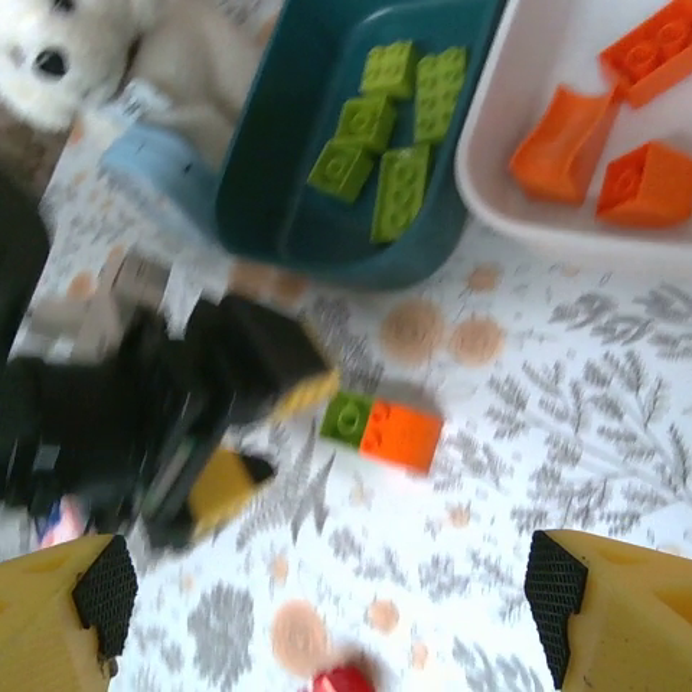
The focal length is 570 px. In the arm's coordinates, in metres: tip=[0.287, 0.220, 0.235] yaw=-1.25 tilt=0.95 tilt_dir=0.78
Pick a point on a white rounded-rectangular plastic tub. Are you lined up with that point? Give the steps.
White rounded-rectangular plastic tub: at (548, 42)
Spot straight below the gripper: (570, 560)
Offset right in the picture ~ 0.041 m, after correcting for the viewing angle (in raw pixels, the point is left of the landing spot)
Offset up in the picture ~ 0.287 m
Picture right, in the arm's axes = (cos(yaw), sin(yaw)) = (cos(-1.25), sin(-1.25)) = (0.315, -0.949)
Picture up, in the arm's axes = (-sin(yaw), cos(yaw)) = (0.949, 0.315)
Move = offset right * picture right + offset up * picture up = 0.041 * (0.315, -0.949) + 0.287 * (0.949, 0.315) = (0.285, 0.051) m
Goal = tip + move = (0.287, 0.220) + (0.285, 0.051) = (0.572, 0.271) m
Distance to move = sqrt(0.285**2 + 0.051**2) = 0.290 m
Lined up (within 0.02 m)? 0.290 >= 0.02, so no
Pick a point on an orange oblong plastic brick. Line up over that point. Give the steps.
Orange oblong plastic brick: at (555, 162)
Spot straight below the gripper: (570, 560)
Offset right in the picture ~ 0.033 m, after correcting for the viewing angle (in raw pixels, the point is left of the landing spot)
Offset up in the picture ~ 0.194 m
Picture right, in the arm's axes = (cos(yaw), sin(yaw)) = (cos(-1.25), sin(-1.25)) = (0.315, -0.949)
Picture up, in the arm's axes = (-sin(yaw), cos(yaw)) = (0.949, 0.315)
Move = offset right * picture right + offset up * picture up = 0.033 * (0.315, -0.949) + 0.194 * (0.949, 0.315) = (0.195, 0.030) m
Goal = tip + move = (0.287, 0.220) + (0.195, 0.030) = (0.482, 0.250) m
Distance to move = sqrt(0.195**2 + 0.030**2) = 0.197 m
Lined up before the move (within 0.02 m)? 0.197 >= 0.02, so no
